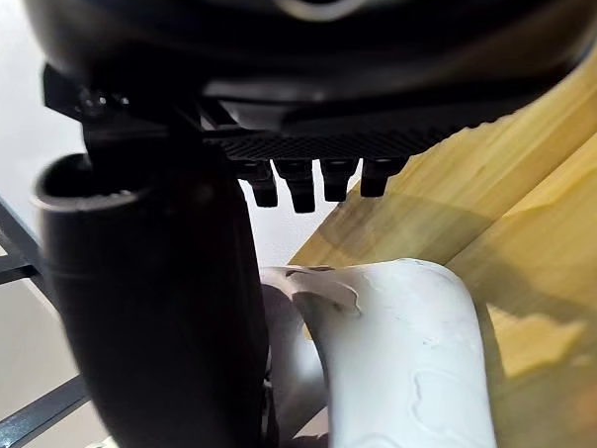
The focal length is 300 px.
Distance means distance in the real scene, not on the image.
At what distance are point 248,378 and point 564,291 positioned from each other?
103 millimetres

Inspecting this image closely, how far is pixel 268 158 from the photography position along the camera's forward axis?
7.6cm

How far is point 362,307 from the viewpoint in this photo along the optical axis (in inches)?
3.31

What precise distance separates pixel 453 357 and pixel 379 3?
0.08m

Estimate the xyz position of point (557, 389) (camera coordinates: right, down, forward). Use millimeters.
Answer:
(68, 43, 74)

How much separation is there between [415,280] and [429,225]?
0.05 m

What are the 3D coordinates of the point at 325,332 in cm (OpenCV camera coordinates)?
(0.8, 3.0, 8.1)

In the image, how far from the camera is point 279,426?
0.09 m

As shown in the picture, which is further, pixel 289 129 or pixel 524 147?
pixel 524 147

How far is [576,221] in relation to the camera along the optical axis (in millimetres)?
111

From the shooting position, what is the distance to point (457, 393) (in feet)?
0.24

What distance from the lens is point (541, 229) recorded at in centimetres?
11.9

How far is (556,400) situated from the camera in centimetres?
7.3

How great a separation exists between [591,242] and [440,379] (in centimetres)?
7.8

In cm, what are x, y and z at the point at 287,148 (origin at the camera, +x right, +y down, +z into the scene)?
(-0.3, -1.7, 6.9)

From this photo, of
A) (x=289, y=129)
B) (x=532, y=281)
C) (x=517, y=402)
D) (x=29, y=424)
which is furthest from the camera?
(x=29, y=424)

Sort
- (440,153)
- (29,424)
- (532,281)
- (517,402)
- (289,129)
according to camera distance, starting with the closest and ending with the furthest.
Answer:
(289,129)
(517,402)
(532,281)
(440,153)
(29,424)

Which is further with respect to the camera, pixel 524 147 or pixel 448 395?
pixel 524 147

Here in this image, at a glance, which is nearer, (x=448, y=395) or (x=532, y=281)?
(x=448, y=395)

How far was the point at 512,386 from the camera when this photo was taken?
0.09 m

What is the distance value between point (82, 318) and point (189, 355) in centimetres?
1.8

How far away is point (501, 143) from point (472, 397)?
0.10 metres

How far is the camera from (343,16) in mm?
42
